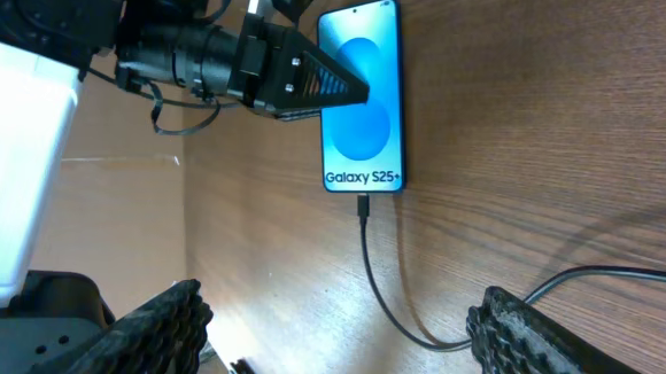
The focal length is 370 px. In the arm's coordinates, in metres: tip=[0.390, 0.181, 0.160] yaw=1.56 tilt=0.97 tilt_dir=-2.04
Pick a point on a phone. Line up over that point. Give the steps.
Phone: pixel (363, 148)
Spot straight below the gripper: (598, 222)
Error right in the image: about -0.172 m
Error up in the image: about 0.038 m
Image right, in the arm's axes = (cos(yaw), sin(yaw)) = (cos(1.56), sin(1.56)) = (0.011, 1.000)
Image up, in the arm's axes = (-sin(yaw), cos(yaw)) = (-1.000, 0.011)
Move = error right * image right + error up * image up = -0.172 * (0.011, 1.000) + 0.038 * (-1.000, 0.011) = (-0.040, -0.172) m
New position = tip + move = (0.390, 0.181) + (-0.040, -0.172) = (0.350, 0.009) m
Distance to move = sqrt((-0.040)^2 + (-0.172)^2) = 0.177 m
Lined up already (within 0.02 m)? 0.177 >= 0.02, so no
